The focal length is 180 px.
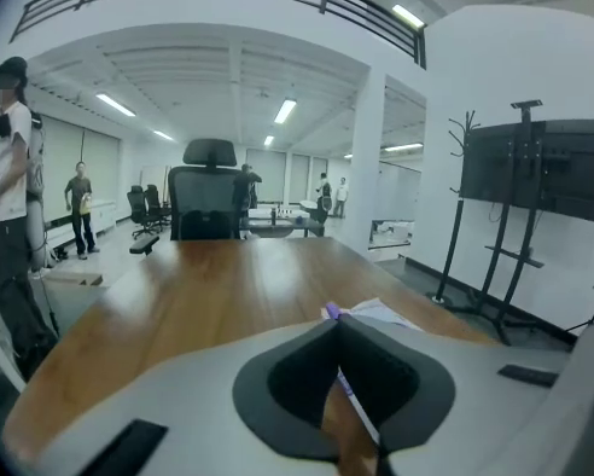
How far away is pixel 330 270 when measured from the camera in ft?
1.385

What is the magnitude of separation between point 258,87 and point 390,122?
2663 millimetres

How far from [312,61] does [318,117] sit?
6.018 feet

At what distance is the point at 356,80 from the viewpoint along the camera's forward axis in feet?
6.455

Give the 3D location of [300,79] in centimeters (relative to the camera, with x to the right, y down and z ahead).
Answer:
(-5.8, -230.2, 214.9)

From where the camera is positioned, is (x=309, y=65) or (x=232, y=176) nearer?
(x=232, y=176)

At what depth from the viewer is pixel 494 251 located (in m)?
0.851

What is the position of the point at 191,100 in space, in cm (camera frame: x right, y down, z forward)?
(-204.5, -243.0, 271.8)

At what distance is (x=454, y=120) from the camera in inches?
51.63

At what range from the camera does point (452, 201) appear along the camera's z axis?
4.891 ft

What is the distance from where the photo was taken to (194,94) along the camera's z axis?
253.5 centimetres

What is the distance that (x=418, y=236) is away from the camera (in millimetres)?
1998

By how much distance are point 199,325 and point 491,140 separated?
2.012 metres

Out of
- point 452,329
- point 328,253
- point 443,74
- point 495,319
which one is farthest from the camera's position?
point 443,74

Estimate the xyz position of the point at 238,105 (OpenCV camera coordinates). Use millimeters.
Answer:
(-1159, -2367, 2884)

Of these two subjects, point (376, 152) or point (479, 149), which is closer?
point (479, 149)

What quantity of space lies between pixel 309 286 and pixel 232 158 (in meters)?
1.118

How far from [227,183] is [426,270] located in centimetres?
229.0

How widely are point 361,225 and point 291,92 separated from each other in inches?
99.37

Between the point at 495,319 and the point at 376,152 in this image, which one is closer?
the point at 495,319

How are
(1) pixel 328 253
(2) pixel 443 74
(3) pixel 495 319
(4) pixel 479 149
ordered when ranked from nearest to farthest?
(1) pixel 328 253, (3) pixel 495 319, (4) pixel 479 149, (2) pixel 443 74

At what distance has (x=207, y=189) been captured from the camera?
114.7 centimetres

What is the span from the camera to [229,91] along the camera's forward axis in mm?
2496
